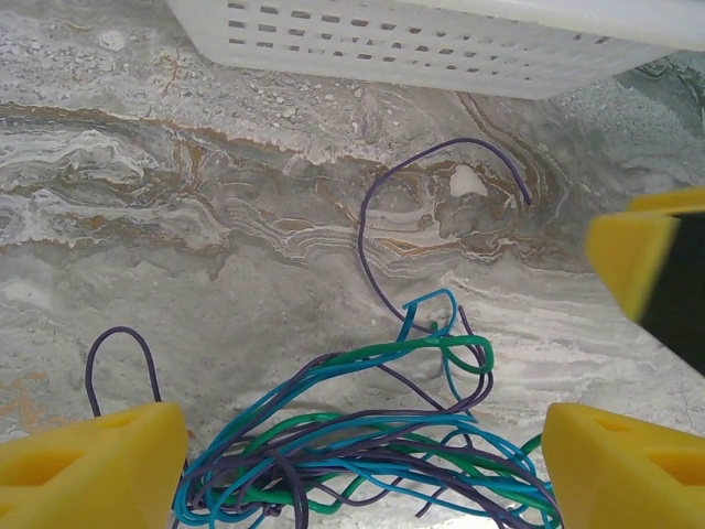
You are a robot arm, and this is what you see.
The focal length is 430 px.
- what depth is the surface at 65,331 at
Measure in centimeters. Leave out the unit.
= 16.4
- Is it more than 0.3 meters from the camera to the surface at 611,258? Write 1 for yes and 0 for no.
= 0
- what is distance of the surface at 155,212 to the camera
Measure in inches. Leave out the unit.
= 7.1
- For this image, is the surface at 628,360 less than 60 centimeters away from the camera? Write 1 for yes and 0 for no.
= 1
